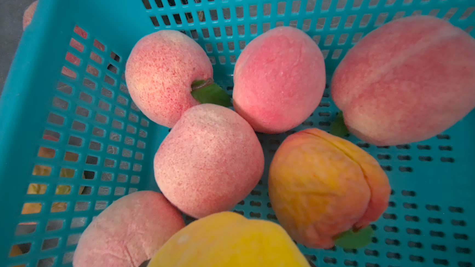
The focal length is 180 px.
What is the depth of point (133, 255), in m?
0.103
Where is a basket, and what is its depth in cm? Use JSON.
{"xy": [26, 96], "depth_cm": 10.7}
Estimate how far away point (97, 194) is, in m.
0.142
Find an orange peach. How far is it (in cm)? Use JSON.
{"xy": [324, 187], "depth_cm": 10.0}
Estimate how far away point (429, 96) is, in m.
0.102
